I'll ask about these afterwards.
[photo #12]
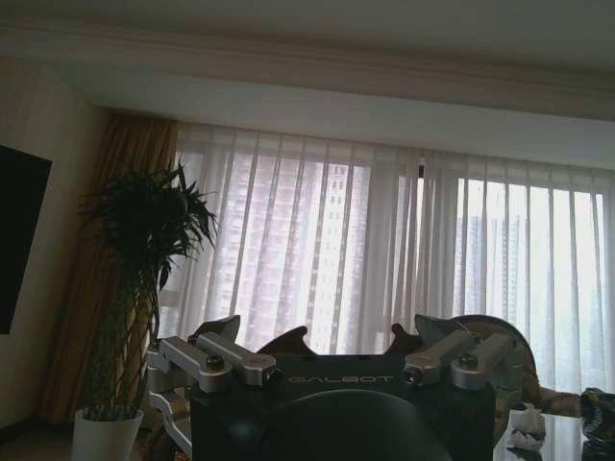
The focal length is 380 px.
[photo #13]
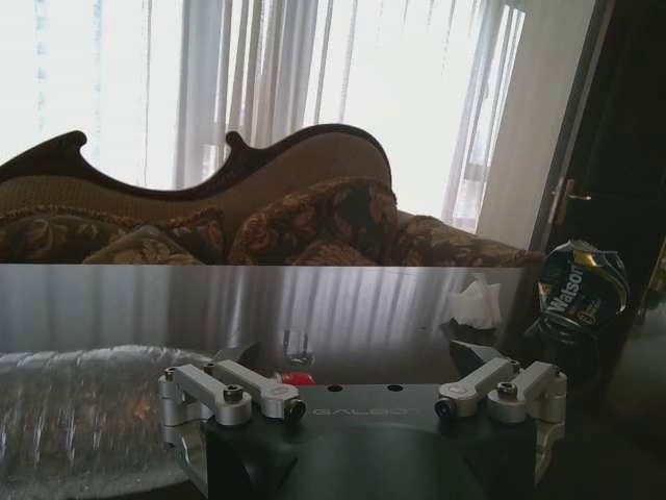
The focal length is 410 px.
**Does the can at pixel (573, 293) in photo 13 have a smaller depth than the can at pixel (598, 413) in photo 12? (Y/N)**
Y

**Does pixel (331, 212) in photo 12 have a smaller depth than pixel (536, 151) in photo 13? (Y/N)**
N

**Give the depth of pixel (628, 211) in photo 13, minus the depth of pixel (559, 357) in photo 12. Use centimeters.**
-51 centimeters

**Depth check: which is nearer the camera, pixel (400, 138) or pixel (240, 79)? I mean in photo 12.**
pixel (240, 79)

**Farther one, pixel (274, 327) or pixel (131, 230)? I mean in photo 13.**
pixel (131, 230)

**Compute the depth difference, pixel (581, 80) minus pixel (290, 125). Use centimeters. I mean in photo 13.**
-37 centimeters

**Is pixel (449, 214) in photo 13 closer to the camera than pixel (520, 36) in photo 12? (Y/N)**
N

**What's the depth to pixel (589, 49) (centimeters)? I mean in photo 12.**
192 centimeters

